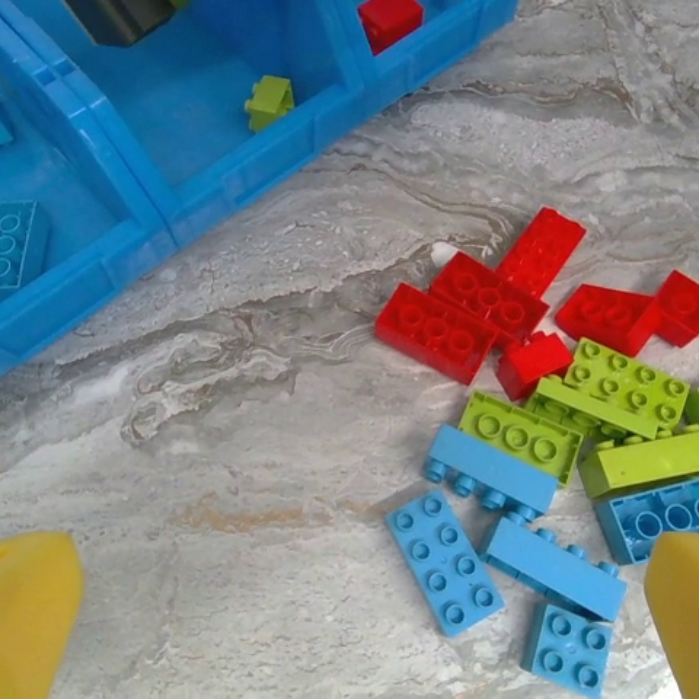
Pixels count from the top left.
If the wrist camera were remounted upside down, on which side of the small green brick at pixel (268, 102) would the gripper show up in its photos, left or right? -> Left.
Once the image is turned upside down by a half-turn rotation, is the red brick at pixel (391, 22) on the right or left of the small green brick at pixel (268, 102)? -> Left.
